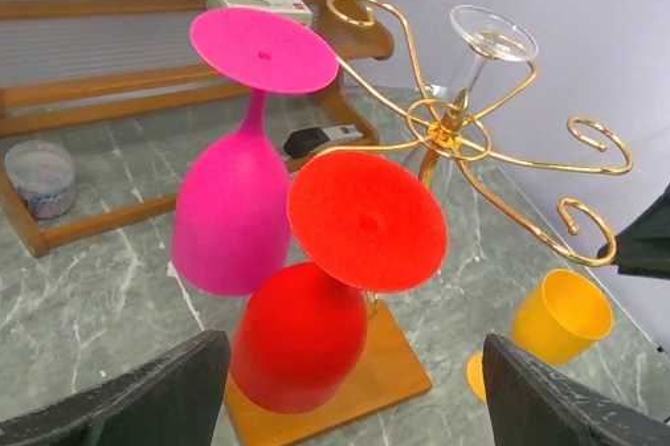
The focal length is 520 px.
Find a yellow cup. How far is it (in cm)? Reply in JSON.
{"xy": [572, 297], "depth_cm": 54.6}
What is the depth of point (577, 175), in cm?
87.2
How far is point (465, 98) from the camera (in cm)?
29.7
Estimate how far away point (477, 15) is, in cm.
38.0
